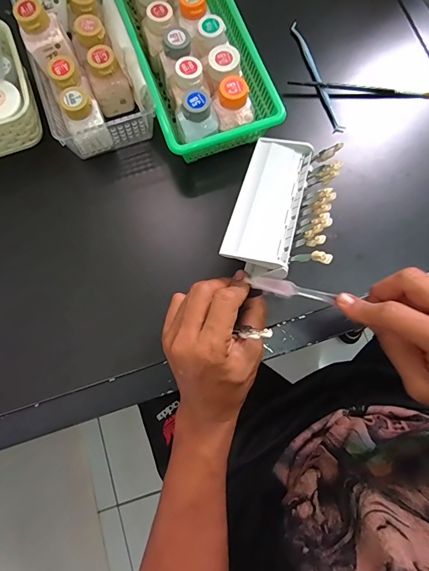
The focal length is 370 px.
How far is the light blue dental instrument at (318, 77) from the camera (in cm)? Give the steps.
Endpoints: (291, 23), (340, 133)
True span ~ 15.2 cm
Span in the image = sqrt((340 - 291)**2 + (133 - 23)**2) = 120 px
Depth = focal length * true span / span in the image = 370 * 15.2 / 120 = 46.9 cm
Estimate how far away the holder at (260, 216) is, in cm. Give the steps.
Endpoints: (280, 139), (250, 275)
True span ~ 13.8 cm
Span in the image = sqrt((280 - 250)**2 + (275 - 139)**2) = 139 px
Depth = focal length * true span / span in the image = 370 * 13.8 / 139 = 36.7 cm
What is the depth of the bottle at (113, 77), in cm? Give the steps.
Endpoints: (95, 45), (121, 115)
True span ~ 8.4 cm
Span in the image = sqrt((121 - 95)**2 + (115 - 45)**2) = 75 px
Depth = focal length * true span / span in the image = 370 * 8.4 / 75 = 41.4 cm
